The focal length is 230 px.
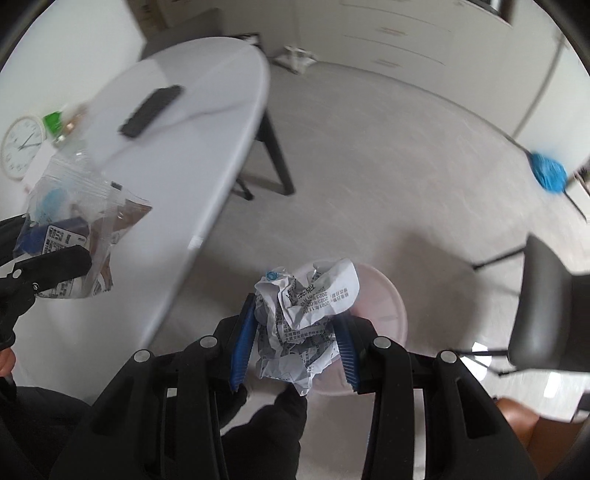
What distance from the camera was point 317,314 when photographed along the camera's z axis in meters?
0.09

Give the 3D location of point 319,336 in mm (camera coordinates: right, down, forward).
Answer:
(12, 43, 100)

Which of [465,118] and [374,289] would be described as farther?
[465,118]

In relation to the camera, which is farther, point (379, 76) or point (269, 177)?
point (379, 76)

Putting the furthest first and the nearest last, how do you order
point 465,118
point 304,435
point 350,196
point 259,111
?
1. point 465,118
2. point 350,196
3. point 304,435
4. point 259,111

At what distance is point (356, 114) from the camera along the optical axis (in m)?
1.24

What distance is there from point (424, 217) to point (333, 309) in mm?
1076

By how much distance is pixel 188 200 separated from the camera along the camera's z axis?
229mm

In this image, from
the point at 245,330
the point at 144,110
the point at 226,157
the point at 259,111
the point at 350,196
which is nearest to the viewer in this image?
the point at 245,330

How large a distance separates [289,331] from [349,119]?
143.3 cm

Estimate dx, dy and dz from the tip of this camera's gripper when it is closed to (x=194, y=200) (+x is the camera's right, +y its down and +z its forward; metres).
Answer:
(-0.109, -0.083, 0.098)

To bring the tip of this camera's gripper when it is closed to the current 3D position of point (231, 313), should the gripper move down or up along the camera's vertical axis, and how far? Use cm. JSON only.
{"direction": "down", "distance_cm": 26.3}

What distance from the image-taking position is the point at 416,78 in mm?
1217

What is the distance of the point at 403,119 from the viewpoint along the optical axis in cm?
119.7

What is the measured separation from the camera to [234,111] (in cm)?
27.5

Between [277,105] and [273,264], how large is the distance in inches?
43.50

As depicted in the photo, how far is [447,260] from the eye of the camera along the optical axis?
88.0 cm

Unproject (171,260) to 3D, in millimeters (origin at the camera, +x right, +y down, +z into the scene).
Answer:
(-124, 17, 206)

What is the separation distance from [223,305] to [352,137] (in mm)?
1106

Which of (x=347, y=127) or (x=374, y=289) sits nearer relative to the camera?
(x=374, y=289)

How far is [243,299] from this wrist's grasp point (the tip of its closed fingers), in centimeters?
85.8

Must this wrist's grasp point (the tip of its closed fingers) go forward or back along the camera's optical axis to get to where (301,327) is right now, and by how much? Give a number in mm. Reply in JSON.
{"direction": "back", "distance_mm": 39}

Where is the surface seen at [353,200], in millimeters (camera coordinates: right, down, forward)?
(276, -200, 1036)

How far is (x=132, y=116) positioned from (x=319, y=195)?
0.87 meters

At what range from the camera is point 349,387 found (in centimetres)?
33.5

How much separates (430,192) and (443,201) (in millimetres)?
86

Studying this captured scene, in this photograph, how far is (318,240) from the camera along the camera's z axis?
3.237ft
